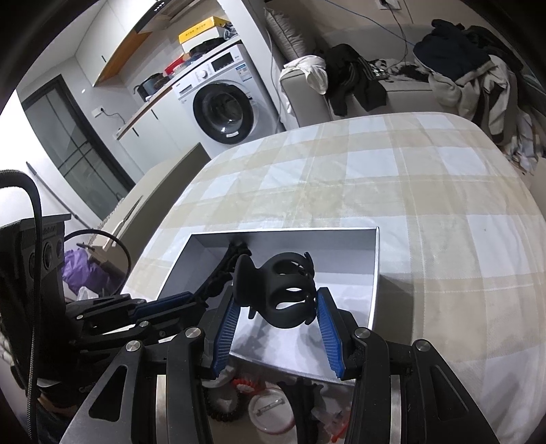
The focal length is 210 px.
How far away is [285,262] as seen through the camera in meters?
0.13

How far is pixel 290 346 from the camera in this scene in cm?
16.0

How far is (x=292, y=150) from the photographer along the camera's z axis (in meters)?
0.39

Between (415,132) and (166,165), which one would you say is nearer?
(415,132)

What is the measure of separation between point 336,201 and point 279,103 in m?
1.17

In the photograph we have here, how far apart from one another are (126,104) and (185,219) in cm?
251.8

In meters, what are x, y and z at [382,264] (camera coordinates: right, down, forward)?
(0.095, 0.025, 0.175)

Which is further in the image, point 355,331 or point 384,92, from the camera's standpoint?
point 384,92

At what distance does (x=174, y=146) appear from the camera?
1.59 m

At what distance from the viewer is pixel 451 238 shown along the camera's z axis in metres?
0.15

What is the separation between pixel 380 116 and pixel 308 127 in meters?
0.17

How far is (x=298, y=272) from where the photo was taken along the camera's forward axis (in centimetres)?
12.9

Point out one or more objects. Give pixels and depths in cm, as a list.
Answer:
- round white badge (273, 413): 12.4 cm

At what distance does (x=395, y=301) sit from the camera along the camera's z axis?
0.488 feet

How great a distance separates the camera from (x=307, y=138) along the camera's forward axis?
399 mm

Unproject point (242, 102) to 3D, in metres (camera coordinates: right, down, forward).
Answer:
(-0.221, -0.807, 1.067)

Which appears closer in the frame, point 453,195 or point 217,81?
point 453,195

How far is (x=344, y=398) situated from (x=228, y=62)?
1434 mm
